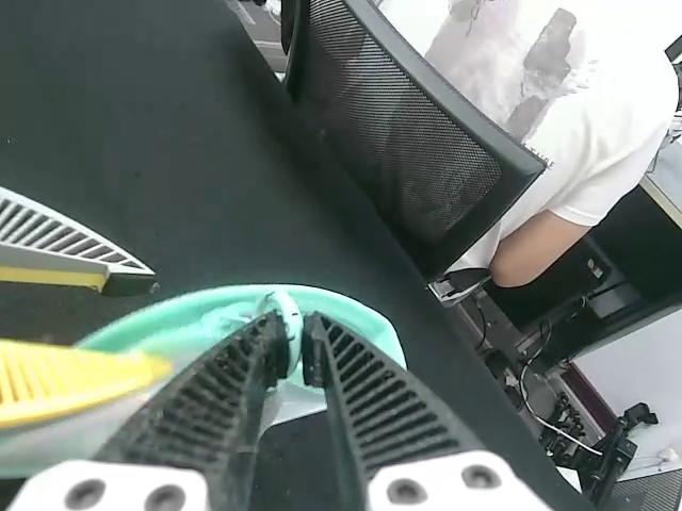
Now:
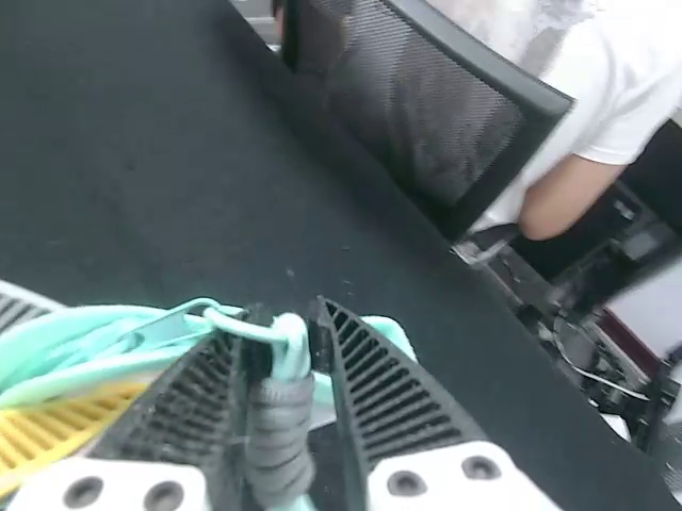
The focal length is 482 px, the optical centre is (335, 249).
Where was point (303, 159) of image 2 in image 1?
[296, 184]
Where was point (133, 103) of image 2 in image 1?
[140, 112]
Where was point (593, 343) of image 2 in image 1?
[556, 395]
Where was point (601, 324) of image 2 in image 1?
[565, 377]
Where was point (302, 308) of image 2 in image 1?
hidden
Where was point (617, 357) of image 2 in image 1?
[578, 411]
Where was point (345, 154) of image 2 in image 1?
[337, 185]
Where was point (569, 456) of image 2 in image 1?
hidden
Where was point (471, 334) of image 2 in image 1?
[438, 369]
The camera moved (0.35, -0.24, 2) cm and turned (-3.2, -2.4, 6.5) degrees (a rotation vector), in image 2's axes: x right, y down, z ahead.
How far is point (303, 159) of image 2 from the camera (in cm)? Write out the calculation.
Match in image 1: (296, 184)
Lens distortion: small
Without the rotation = (296, 184) rotated by (3.2, 2.4, -6.5) degrees = (307, 160)
Shift in x = 307 − 303 = 4 px, too small to triangulate
Depth by eye ≈ 52.8 cm
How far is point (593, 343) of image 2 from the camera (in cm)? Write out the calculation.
Match in image 1: (556, 395)
Lens distortion: small
Without the rotation = (556, 395) rotated by (3.2, 2.4, -6.5) degrees = (591, 342)
Shift in x = 591 − 593 = -2 px, too small to triangulate
Depth by eye ≈ 168.2 cm
